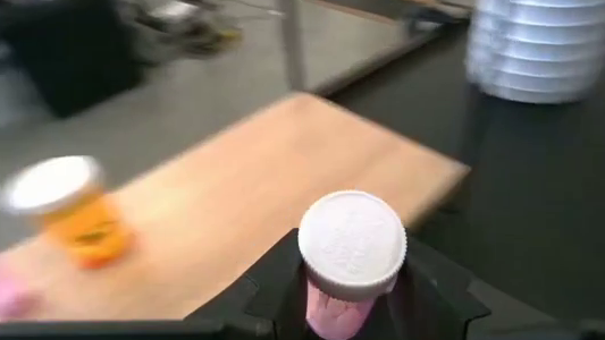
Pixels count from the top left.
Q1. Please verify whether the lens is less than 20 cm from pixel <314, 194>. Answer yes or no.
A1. No

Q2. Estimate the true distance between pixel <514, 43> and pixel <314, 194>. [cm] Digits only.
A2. 27.8

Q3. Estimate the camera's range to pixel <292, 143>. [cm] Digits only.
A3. 33.0

